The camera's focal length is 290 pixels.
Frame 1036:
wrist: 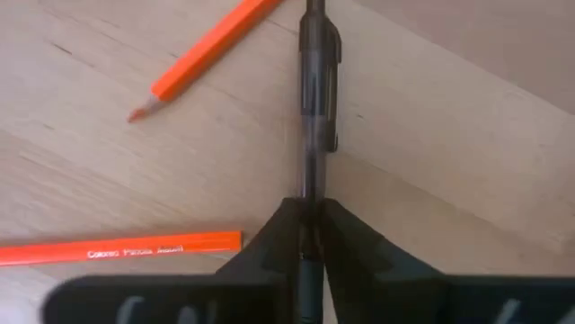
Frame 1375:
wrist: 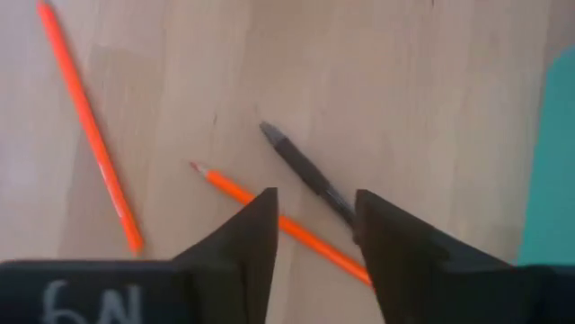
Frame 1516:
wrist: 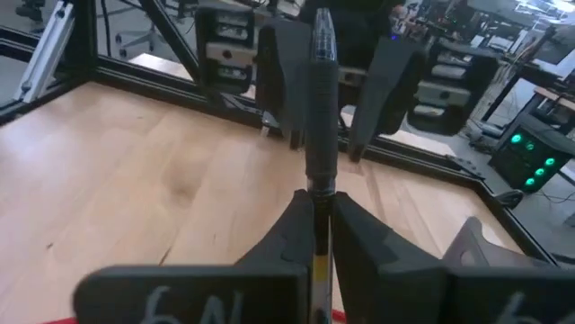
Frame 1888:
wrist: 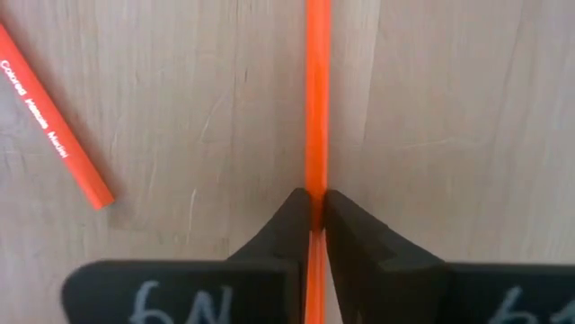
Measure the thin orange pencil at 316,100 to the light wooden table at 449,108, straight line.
about 46 mm
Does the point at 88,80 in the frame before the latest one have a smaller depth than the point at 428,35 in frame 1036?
no
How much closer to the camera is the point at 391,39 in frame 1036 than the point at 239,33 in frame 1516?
103 mm
